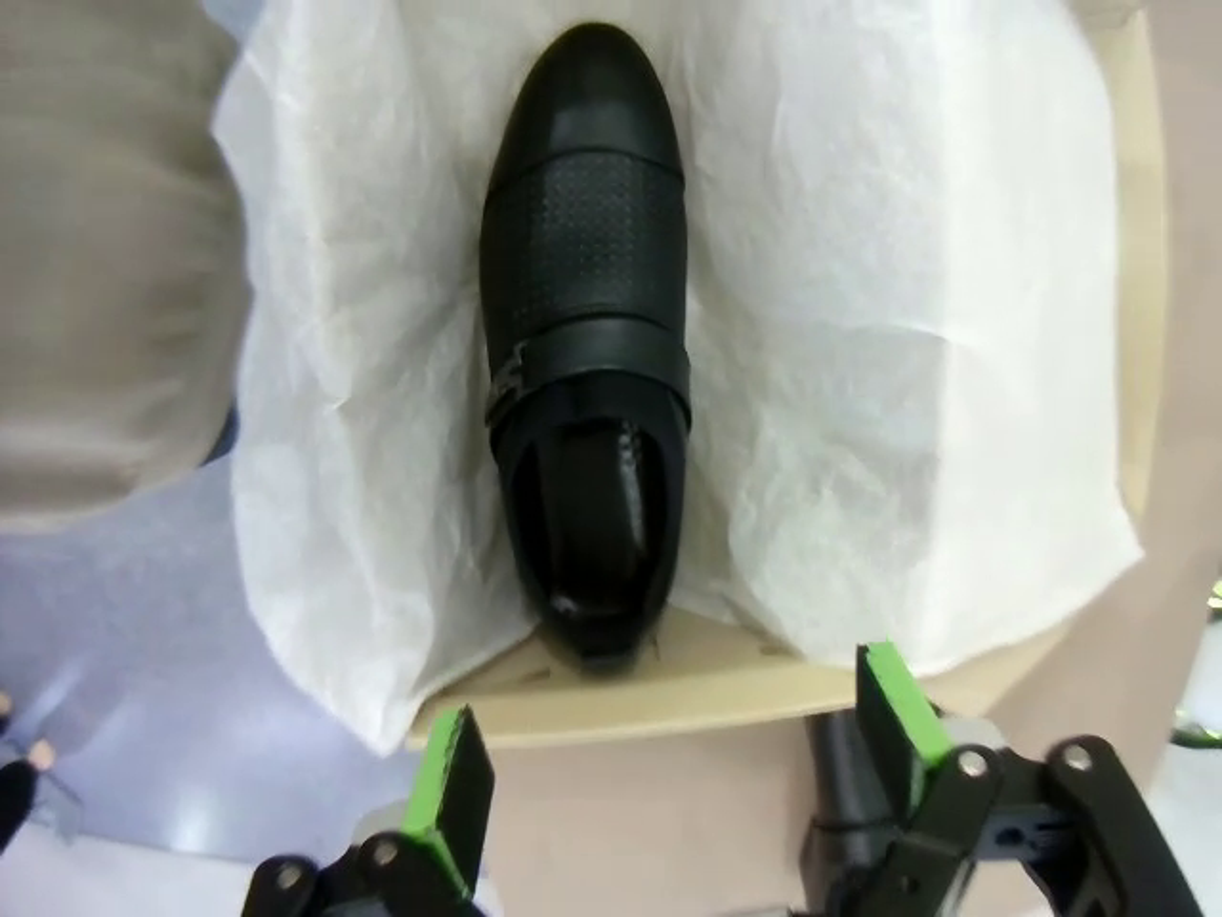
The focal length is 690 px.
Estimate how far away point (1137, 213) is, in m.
0.29
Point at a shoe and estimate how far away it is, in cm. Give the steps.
Location: (583, 237)
Opposite edges: (487, 349), (682, 344)
Size in the image = √((682 - 487)² + (349 - 344)²) = 195 px
Actual size ≈ 7.3 cm
Distance = focal length · actual size / size in the image = 690 · 7.3 / 195 = 25.8 cm
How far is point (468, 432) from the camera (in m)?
0.27
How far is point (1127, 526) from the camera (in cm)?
30.6
